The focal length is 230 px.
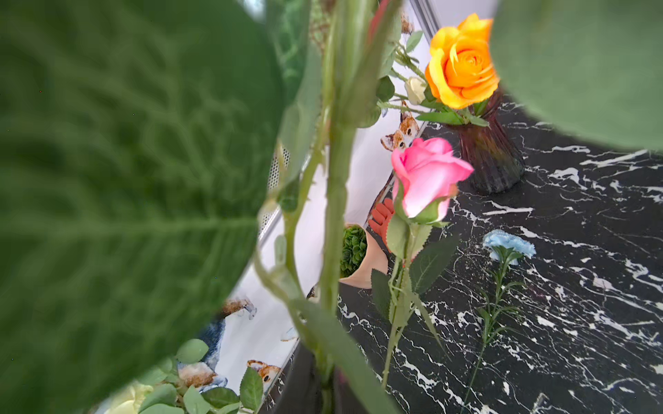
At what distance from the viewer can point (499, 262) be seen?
0.43 meters

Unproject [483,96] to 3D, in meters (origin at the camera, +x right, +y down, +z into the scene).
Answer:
(0.149, -0.093, 0.217)

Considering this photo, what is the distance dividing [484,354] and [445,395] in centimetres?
9.5

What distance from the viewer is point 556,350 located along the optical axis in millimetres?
340

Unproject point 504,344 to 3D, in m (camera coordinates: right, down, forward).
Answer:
(0.295, 0.219, 0.378)

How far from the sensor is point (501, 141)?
0.41 meters

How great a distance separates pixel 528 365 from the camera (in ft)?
1.15

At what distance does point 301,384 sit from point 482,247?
51.6 centimetres

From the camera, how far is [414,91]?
1.144 feet

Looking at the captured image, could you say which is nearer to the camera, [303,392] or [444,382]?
[303,392]

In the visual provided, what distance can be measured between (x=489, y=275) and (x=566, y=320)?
110mm

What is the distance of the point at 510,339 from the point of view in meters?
0.38

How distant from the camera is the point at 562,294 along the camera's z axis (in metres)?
0.36

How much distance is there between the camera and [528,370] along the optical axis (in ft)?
1.14

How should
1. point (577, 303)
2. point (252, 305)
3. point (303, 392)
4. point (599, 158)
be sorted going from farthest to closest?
point (252, 305) > point (599, 158) > point (577, 303) > point (303, 392)

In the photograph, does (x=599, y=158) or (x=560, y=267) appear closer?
(x=560, y=267)

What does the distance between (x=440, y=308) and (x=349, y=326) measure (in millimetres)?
223
